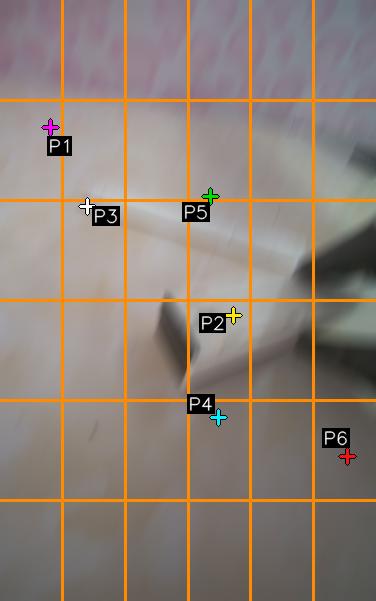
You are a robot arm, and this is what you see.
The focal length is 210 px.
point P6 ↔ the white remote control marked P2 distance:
6.2cm.
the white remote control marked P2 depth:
7.4cm.
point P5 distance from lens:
18.9cm.
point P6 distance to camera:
7.3cm.
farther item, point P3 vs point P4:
Point P3.
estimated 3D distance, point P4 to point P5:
18.0cm.
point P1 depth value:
24.3cm.
